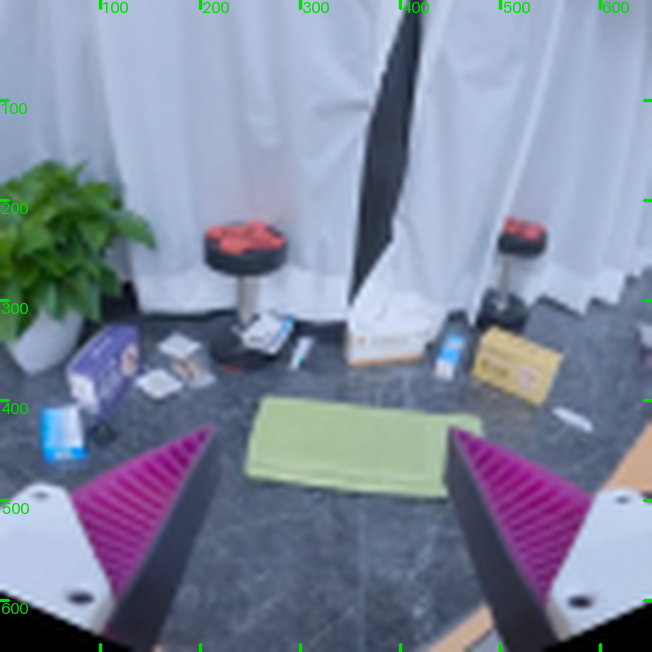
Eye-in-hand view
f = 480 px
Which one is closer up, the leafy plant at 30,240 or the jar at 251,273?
The leafy plant.
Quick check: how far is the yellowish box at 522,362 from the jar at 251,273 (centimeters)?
56.0 centimetres.
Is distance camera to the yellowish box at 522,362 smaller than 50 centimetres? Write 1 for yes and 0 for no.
0
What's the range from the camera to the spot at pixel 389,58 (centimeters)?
76.9 centimetres.
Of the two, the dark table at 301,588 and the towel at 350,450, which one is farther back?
The towel.
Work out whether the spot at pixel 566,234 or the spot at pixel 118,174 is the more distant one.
The spot at pixel 566,234.
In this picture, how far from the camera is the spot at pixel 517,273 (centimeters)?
119.1 centimetres.
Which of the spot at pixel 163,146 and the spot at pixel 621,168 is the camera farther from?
The spot at pixel 621,168.
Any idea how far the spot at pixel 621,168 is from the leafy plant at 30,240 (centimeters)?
129.6 centimetres.
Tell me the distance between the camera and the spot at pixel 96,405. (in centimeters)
78.6 centimetres.
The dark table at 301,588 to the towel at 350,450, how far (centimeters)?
26.5 centimetres.
